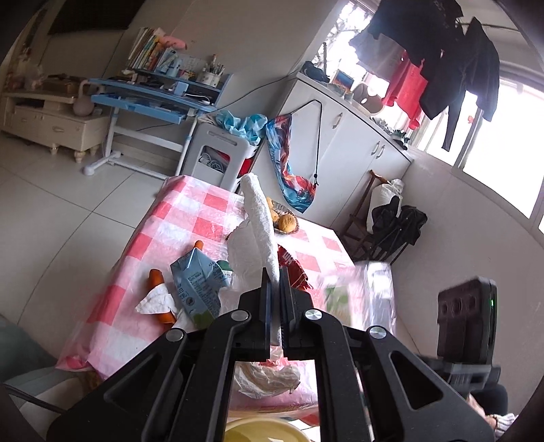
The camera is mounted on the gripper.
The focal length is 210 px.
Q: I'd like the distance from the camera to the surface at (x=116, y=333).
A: Around 14.6 centimeters.
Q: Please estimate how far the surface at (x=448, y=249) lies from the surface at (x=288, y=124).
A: Around 135.2 centimeters.
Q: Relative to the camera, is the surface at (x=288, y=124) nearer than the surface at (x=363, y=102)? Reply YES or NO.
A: YES.
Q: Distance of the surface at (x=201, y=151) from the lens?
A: Around 121.3 centimeters.
